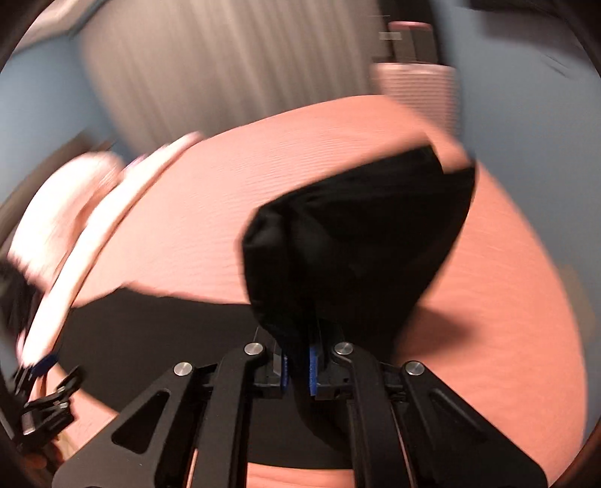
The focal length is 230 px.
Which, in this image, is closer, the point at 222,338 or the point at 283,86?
the point at 222,338

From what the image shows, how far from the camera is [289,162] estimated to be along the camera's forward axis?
543 millimetres

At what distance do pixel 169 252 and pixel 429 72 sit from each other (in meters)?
1.306

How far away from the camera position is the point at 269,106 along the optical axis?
131.8 centimetres

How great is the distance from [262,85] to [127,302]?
1.421 meters

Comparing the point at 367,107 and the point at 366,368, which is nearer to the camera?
the point at 366,368

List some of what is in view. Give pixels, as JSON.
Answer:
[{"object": "pants", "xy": [357, 244]}]

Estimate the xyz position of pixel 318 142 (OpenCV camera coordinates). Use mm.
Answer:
(55, -282, 589)

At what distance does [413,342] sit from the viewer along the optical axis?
7.75 inches

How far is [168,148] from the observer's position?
1070mm

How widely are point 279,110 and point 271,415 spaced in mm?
1565

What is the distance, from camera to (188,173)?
737mm

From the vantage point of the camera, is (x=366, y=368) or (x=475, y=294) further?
(x=475, y=294)

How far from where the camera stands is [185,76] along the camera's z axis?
1.134 meters

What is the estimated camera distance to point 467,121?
0.849m

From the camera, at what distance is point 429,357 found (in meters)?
0.180

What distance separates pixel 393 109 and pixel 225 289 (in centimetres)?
77.3

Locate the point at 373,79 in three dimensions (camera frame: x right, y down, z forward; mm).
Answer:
(459, -1020, 1099)
